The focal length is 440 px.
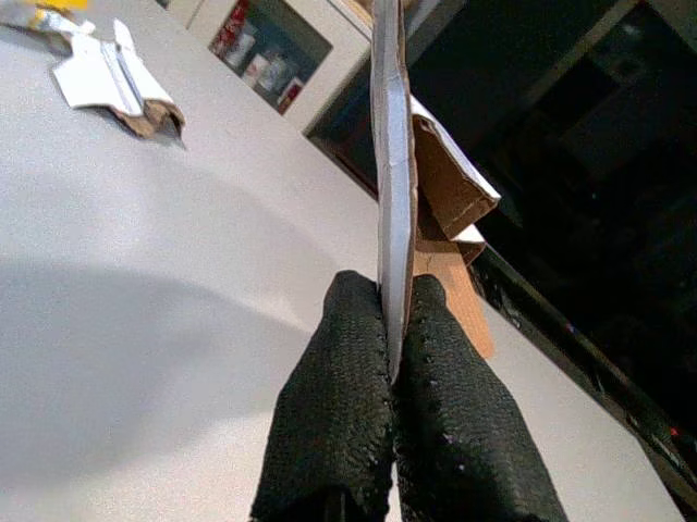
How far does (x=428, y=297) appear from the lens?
81 mm

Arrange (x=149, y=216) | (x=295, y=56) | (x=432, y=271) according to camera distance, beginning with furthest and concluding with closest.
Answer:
(x=295, y=56), (x=149, y=216), (x=432, y=271)

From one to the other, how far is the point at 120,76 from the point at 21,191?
165mm

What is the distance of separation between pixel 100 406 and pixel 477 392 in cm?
17.6

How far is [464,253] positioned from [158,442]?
0.151 m

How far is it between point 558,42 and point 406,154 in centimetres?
102.7

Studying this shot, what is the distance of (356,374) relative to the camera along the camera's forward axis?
0.062 m

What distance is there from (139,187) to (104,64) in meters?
0.124

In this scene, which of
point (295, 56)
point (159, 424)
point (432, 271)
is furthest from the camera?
point (295, 56)

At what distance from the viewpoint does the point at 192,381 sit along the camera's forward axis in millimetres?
222

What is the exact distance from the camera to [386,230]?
0.269ft

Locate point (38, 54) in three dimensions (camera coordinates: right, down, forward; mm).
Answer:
(-238, -152, 333)

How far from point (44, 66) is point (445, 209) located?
1.122ft

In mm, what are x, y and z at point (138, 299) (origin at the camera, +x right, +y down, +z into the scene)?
(-115, 24, 235)

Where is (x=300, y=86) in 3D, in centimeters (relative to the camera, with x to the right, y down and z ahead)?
(-12.5, -40.7, 105.8)

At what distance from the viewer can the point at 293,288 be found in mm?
351

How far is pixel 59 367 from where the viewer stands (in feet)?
0.593

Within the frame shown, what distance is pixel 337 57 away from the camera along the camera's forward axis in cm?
95.6

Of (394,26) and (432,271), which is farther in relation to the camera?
(432,271)

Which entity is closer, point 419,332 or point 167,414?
point 419,332

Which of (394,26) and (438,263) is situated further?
(438,263)

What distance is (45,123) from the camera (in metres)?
0.284

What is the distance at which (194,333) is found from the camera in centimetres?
24.6
